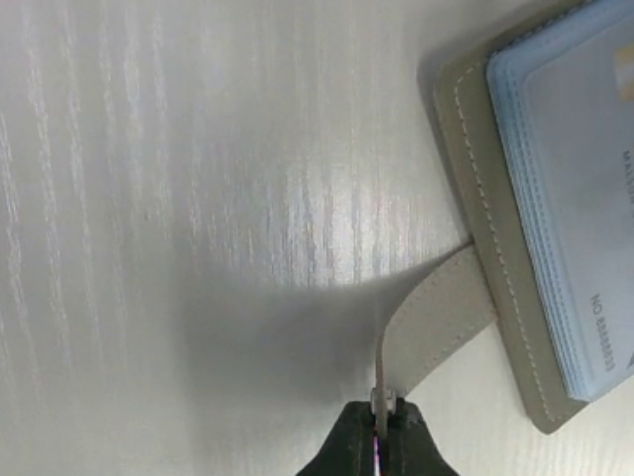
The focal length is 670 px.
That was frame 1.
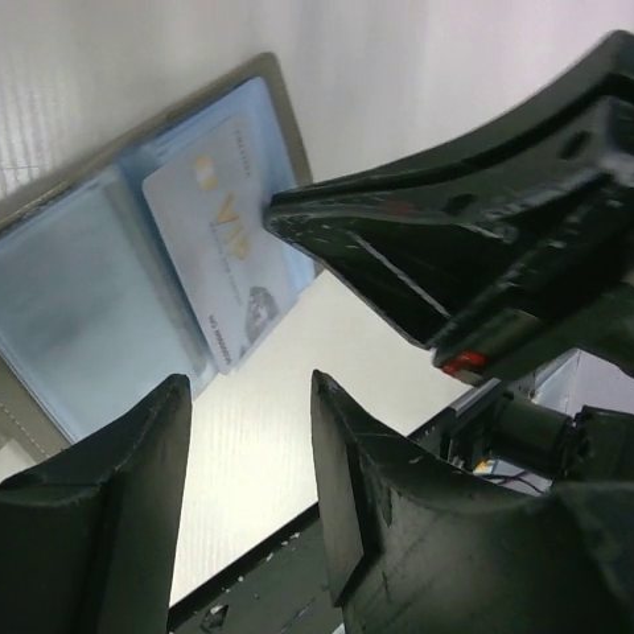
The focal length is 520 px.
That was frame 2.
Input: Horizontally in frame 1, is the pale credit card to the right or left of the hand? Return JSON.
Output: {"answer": "right"}
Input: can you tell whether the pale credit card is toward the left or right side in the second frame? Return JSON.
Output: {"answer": "left"}
